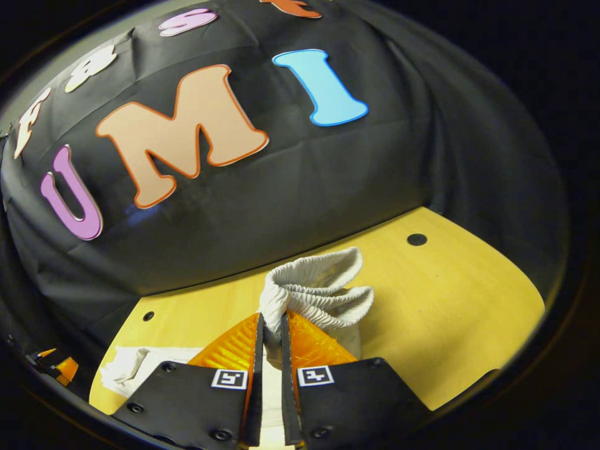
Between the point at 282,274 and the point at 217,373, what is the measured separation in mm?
121

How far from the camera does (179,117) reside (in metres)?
0.35

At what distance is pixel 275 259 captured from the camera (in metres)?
0.60

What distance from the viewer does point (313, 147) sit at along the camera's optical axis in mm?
491

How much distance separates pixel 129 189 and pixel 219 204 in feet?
0.84

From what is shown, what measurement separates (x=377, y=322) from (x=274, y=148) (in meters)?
0.50

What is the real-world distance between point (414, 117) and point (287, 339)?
2.554 feet

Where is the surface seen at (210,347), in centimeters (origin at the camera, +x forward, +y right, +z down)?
(7.9, -4.4, 7.4)

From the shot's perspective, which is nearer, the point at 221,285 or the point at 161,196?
the point at 161,196

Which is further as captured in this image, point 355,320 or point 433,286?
point 433,286

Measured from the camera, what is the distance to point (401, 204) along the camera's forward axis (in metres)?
0.63

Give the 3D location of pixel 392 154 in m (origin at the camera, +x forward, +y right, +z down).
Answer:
(0.546, 0.296, -0.248)

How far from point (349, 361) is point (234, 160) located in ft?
1.61

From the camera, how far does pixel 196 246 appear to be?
0.51 metres

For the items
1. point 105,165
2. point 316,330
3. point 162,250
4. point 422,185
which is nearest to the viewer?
point 316,330

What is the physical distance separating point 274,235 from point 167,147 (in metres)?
0.40

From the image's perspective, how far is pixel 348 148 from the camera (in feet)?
1.68

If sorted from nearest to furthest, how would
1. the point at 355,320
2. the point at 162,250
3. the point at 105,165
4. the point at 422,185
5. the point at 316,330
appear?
the point at 316,330 < the point at 355,320 < the point at 105,165 < the point at 162,250 < the point at 422,185

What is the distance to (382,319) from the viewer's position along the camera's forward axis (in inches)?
12.57

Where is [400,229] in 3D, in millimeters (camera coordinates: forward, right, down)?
(574, 317, 12)

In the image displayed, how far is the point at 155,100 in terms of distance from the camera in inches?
11.66

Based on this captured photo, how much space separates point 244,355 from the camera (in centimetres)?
7.7
